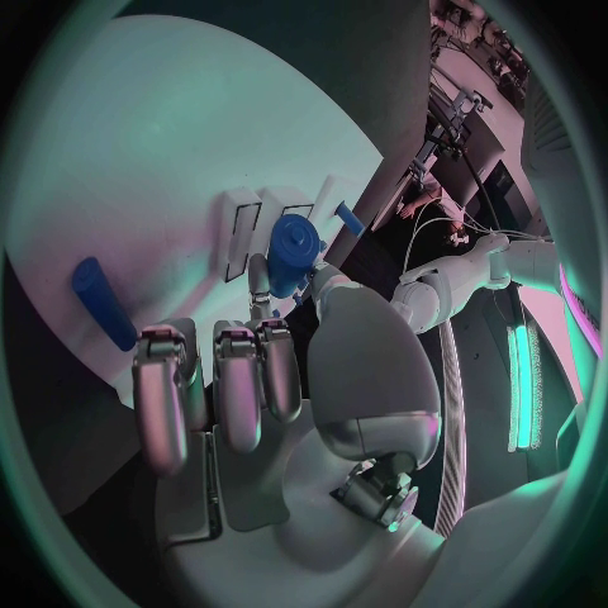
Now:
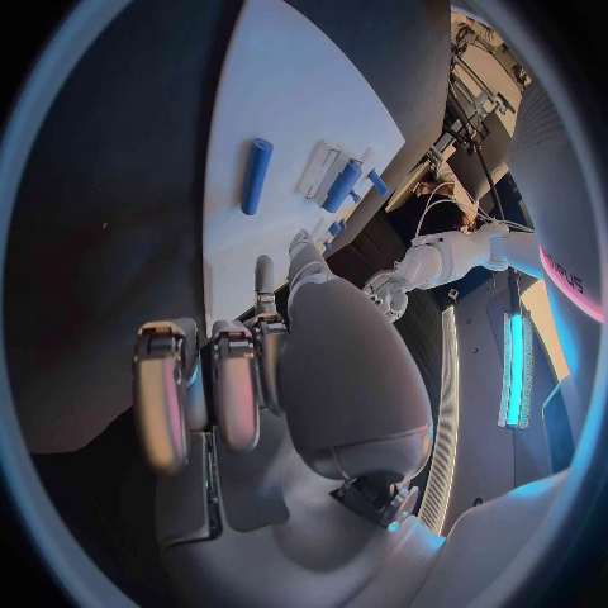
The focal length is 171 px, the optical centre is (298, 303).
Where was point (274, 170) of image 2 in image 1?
[147, 273]
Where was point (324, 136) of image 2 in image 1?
[224, 185]
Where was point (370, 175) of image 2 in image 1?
[338, 211]
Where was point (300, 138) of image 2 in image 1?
[169, 212]
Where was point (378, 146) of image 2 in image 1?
[343, 170]
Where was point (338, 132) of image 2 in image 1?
[254, 168]
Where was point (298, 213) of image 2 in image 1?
[232, 292]
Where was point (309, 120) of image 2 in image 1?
[171, 177]
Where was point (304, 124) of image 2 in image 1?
[163, 188]
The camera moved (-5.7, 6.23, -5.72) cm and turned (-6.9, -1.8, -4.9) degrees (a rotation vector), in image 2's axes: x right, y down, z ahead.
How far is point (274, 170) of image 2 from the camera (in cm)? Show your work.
Same point in image 1: (147, 273)
Lens distortion: too large to triangulate
Depth by eye ~ 12.8 cm
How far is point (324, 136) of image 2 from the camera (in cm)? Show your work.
Same point in image 1: (224, 185)
Lens distortion: too large to triangulate
Depth by eye ~ 13.0 cm
